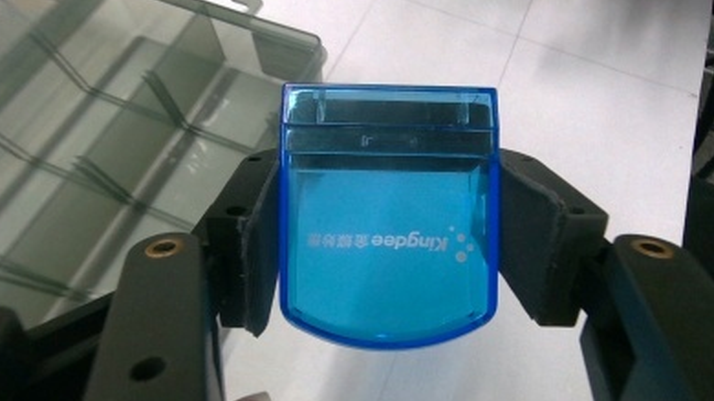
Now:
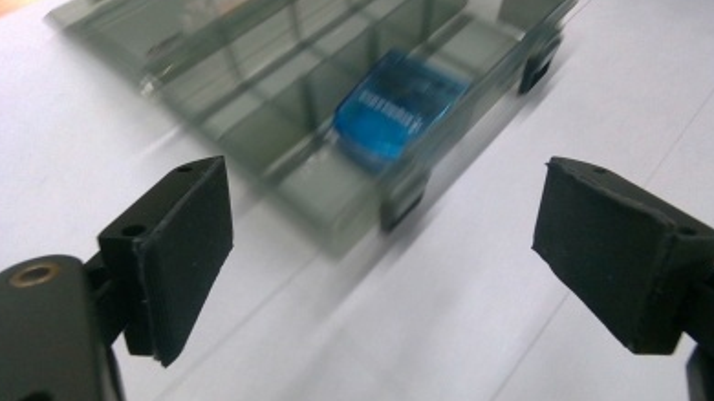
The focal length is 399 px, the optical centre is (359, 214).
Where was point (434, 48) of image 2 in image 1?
[197, 129]
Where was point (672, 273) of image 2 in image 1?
on the gripper
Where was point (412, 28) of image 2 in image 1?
[154, 124]
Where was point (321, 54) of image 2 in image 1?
[60, 170]
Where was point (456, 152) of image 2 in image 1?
hidden
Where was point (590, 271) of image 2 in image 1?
on the gripper
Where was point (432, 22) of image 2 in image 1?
[184, 101]
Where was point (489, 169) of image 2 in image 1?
hidden
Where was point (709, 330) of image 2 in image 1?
on the gripper
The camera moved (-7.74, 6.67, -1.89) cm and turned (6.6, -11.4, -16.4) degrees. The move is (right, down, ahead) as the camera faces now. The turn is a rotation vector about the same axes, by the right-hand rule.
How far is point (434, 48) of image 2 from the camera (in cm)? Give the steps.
In image 1: (197, 129)
Lens distortion: small
With the camera's turn undone = (197, 129) rotated by (-6.6, 11.4, 16.4) degrees = (307, 151)
Shift in x = 307 - 434 = -127 px
Pixels from centre = 307 - 359 = -52 px
Depth = (focal length * move right - pixels from centre * move ahead) / shift = (399 * (-7.74) - (-52) * (-1.89)) / (-127) = (-3088.26 - 98.28) / (-127) = -3186.54 / (-127) = 25.1 cm
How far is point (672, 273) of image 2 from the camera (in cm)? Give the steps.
In image 1: it moves with the camera, so can't triangulate
Depth ≈ 6.9 cm
